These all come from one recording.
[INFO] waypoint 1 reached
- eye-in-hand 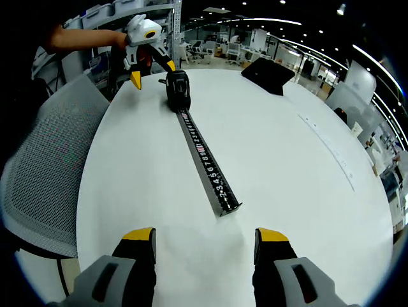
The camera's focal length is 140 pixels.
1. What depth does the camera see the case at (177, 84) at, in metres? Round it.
0.24 m
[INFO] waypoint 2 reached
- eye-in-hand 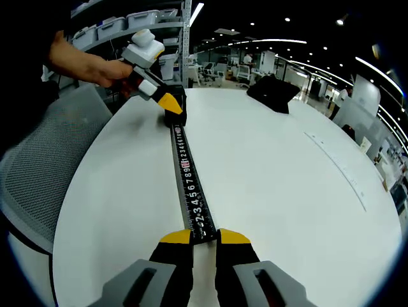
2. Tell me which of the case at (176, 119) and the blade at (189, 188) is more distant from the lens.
The case
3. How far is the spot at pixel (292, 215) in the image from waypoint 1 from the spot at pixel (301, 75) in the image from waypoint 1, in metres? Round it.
5.57 m
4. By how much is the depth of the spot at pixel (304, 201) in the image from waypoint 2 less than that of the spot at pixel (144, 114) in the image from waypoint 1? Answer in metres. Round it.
0.11 m
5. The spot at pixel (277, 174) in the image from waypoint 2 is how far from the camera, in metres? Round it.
0.20 m
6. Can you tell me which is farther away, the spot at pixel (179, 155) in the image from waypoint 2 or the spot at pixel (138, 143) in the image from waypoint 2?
The spot at pixel (138, 143) in the image from waypoint 2
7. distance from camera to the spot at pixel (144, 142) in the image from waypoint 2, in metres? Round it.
0.24 m
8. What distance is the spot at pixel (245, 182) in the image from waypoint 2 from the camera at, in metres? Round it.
0.18 m
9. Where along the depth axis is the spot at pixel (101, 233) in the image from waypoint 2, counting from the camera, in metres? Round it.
0.11 m
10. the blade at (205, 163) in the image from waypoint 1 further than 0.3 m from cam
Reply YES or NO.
NO
